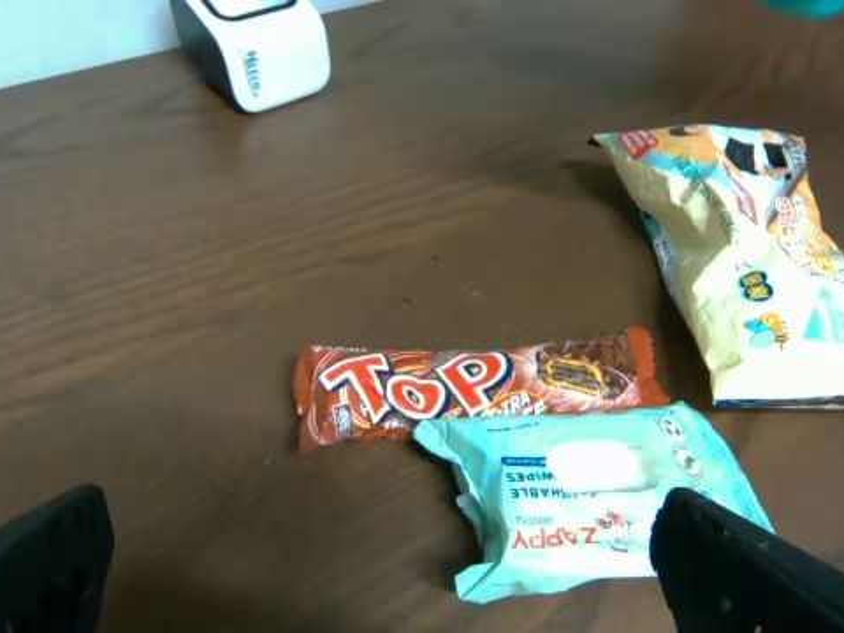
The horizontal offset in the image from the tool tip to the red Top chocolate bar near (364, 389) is 5 mm left.
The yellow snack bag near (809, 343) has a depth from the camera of 243 mm.
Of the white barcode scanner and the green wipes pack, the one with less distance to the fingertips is the green wipes pack.
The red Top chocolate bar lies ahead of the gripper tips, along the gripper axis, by 146 mm.
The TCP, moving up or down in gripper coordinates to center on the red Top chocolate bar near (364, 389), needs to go 70 mm down.
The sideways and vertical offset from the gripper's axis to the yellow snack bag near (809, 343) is 186 mm right and 45 mm down.
